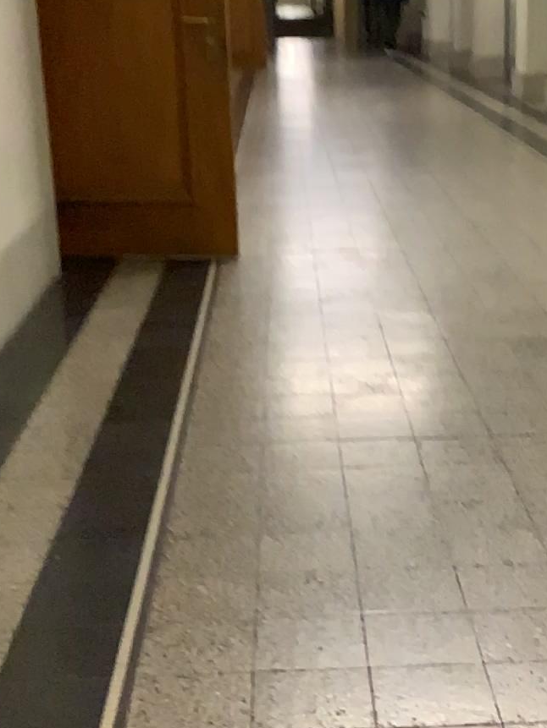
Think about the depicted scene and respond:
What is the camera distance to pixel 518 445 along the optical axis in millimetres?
3303

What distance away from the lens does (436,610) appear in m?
2.50

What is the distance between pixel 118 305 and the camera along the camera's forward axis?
4.85 metres

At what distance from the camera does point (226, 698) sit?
2226 millimetres

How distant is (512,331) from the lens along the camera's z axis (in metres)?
4.26

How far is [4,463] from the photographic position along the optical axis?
3327 millimetres

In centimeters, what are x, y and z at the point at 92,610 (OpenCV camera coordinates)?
(-34, 46, 256)

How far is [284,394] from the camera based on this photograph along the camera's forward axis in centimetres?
376

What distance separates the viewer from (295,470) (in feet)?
10.5

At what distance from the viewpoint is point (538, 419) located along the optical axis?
347 centimetres
